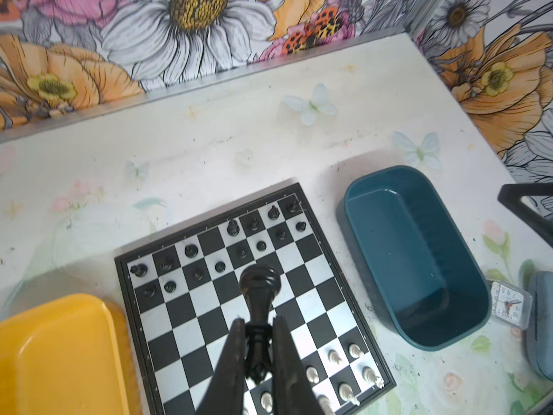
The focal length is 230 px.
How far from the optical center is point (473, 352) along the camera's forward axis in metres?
0.410

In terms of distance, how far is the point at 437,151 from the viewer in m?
0.519

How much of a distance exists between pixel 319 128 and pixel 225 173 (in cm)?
21.7

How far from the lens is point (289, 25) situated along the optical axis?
490 millimetres

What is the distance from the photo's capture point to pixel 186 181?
0.410m

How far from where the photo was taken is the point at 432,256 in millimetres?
437

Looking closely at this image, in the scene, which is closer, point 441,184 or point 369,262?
point 369,262

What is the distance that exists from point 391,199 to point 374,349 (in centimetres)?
24.4

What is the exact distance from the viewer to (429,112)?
0.549 metres

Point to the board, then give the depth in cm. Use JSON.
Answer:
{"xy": [187, 323], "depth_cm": 32.9}

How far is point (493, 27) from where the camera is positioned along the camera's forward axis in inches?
20.84

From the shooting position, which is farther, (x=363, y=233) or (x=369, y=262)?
(x=363, y=233)

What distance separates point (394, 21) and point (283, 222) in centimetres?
62.1

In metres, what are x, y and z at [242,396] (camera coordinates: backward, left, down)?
(-0.063, 0.009, 0.047)

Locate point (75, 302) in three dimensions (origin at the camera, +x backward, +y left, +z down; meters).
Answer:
(-0.279, 0.255, 0.112)

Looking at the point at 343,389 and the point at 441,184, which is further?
the point at 441,184

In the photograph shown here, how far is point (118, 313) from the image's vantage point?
12.02 inches

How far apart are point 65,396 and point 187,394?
0.527 feet
